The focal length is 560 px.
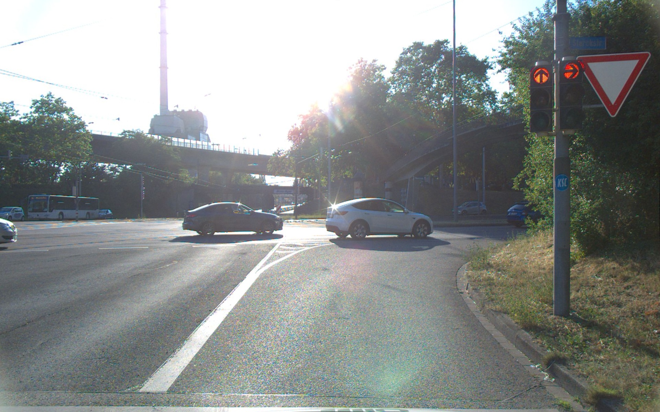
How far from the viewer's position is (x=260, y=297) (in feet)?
29.3

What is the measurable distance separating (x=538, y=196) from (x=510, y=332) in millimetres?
8495

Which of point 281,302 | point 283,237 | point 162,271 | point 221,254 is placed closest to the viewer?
point 281,302

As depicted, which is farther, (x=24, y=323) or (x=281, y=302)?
(x=281, y=302)

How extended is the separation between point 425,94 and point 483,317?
68.8 meters

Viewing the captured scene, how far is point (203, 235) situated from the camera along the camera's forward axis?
81.7 ft

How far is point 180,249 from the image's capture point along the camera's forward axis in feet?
58.3

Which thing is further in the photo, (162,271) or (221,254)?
(221,254)

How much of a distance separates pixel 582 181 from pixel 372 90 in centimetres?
6821

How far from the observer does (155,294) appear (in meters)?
9.22

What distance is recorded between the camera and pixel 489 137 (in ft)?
145

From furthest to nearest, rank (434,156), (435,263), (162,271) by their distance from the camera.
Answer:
1. (434,156)
2. (435,263)
3. (162,271)

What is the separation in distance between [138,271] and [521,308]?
332 inches

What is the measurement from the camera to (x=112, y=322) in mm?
7111

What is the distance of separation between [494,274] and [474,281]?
738mm

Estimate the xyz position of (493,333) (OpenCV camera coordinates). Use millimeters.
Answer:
(1920, 1511, 6734)

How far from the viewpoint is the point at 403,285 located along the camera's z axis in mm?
10481

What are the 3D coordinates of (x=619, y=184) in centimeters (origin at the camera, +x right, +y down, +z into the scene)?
(492, -30, 960)

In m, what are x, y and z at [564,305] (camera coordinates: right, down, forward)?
(2.87, 1.23, 6.96)

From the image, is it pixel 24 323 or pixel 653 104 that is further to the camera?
pixel 653 104

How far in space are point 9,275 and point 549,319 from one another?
10.4 metres

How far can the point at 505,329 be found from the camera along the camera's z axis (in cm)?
682

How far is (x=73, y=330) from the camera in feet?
21.6
